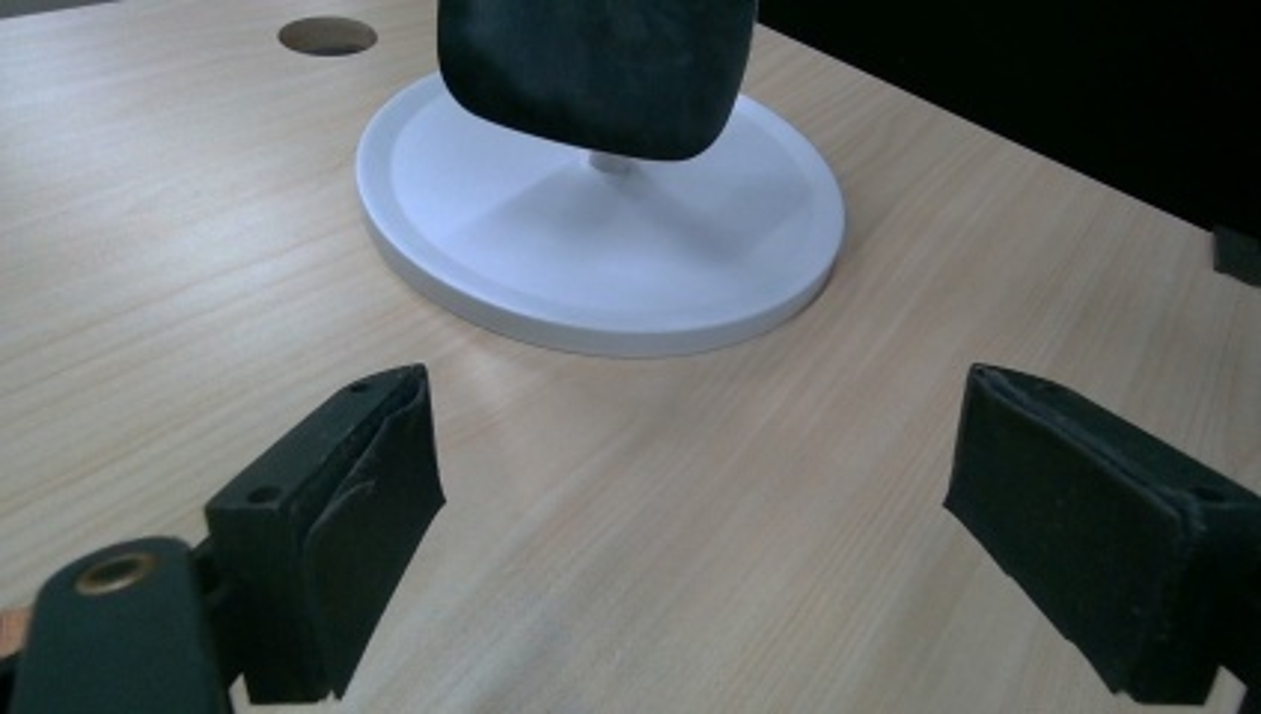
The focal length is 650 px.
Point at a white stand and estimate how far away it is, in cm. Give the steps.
Location: (602, 254)
Edge pixels: (363, 204), (841, 237)
Size in the image = √((841 - 363)² + (237 - 204)²) = 479 px
Physical size ≈ 18.9 cm
Depth = focal length · physical size / size in the image = 650 · 18.9 / 479 = 25.6 cm
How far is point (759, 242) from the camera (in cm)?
25.8
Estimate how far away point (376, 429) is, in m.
0.08
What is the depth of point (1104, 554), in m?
0.07
